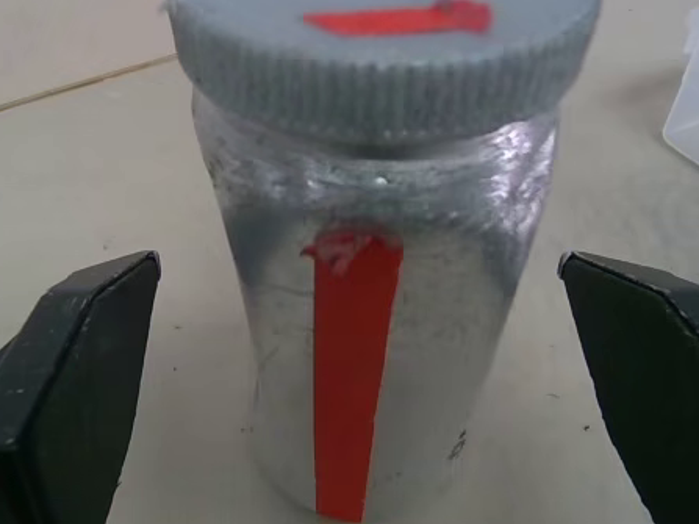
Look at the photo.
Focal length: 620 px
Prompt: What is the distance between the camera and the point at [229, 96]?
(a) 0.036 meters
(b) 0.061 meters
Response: b

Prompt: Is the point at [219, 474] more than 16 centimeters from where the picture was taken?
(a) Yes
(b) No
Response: b

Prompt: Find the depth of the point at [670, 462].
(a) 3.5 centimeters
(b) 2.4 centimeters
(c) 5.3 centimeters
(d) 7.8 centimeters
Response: d

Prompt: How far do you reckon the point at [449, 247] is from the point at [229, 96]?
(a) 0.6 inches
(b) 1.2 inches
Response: b

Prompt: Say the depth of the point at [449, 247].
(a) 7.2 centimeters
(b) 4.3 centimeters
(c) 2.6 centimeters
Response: a

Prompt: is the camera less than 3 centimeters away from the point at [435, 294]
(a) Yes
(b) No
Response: b

